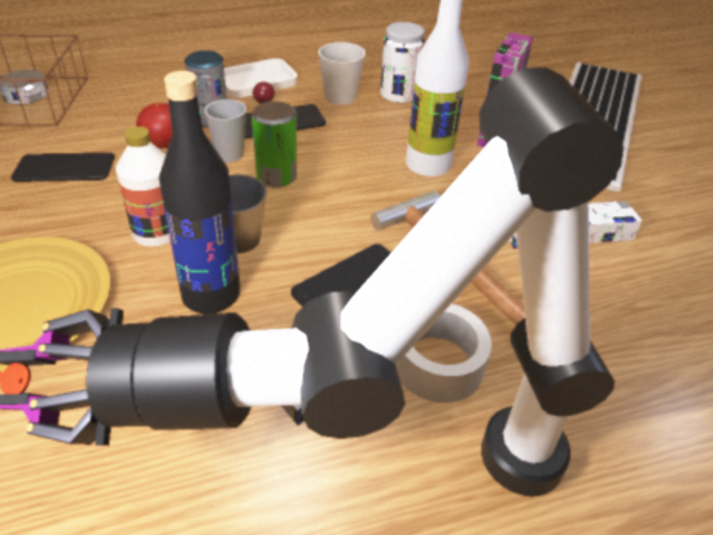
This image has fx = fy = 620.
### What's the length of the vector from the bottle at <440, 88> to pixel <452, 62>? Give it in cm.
4.2

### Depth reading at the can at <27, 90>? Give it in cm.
109.3

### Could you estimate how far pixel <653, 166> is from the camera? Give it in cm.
105.1

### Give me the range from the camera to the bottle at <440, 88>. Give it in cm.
89.3

